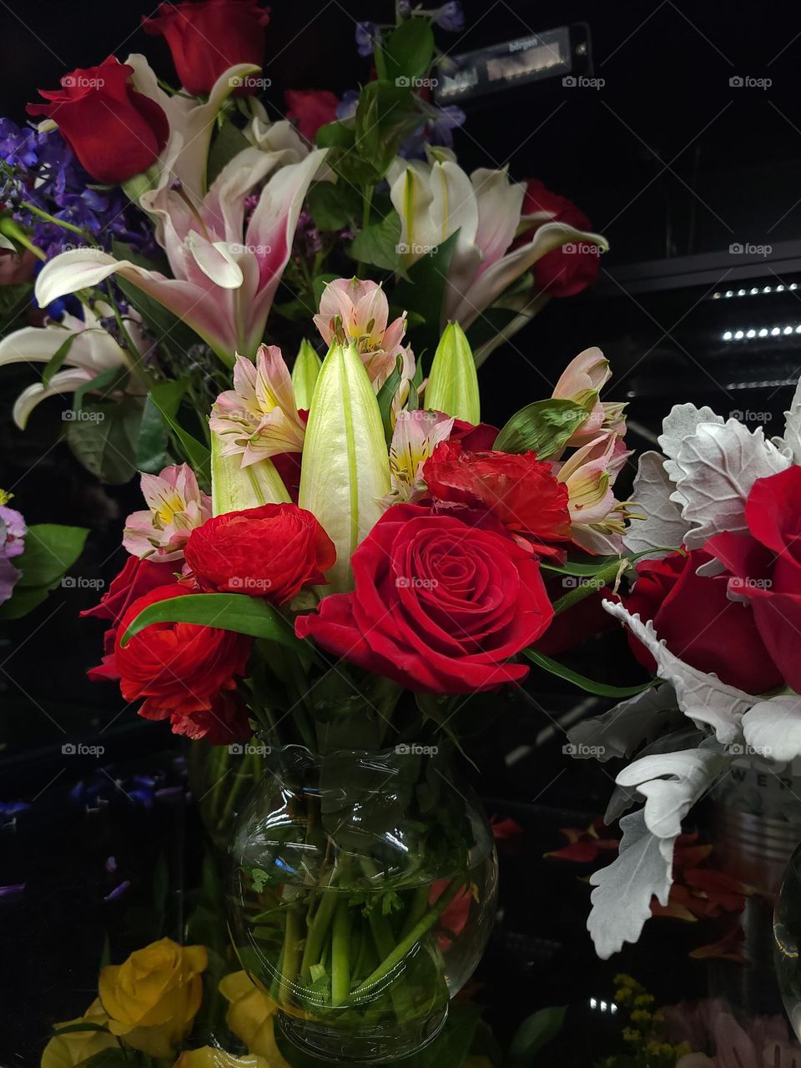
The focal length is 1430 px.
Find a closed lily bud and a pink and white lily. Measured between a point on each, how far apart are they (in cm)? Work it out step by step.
Closed lily bud: at (343, 460), depth ≈ 54.6 cm
Pink and white lily: at (476, 225), depth ≈ 71.2 cm
Difference across the image ≈ 13.8 cm
Depth difference = 71.2 - 54.6 = 16.6 cm
Distance = √(difference across the image² + depth difference²) = √(13.8² + 16.6²) = 21.6 cm
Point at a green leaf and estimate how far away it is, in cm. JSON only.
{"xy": [220, 617], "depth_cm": 51.2}
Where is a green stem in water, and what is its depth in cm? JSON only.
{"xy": [409, 939], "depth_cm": 56.1}
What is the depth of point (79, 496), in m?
0.941
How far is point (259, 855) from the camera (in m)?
0.578
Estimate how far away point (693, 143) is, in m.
0.789
